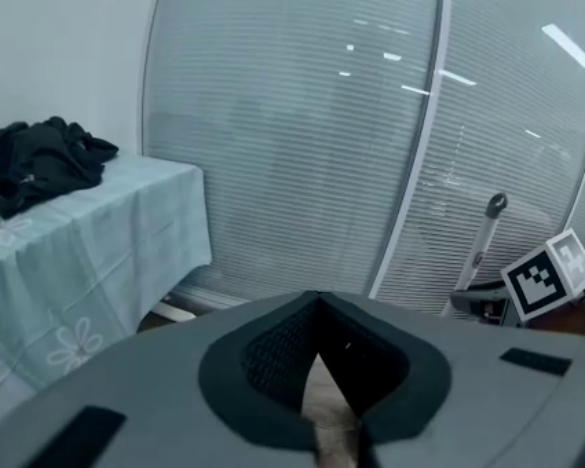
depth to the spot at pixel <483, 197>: 65.2 centimeters.
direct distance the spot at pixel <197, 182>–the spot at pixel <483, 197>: 115.3 centimeters.
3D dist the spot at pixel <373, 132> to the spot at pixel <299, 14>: 48.4 centimeters.
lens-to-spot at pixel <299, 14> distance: 44.4 centimeters.
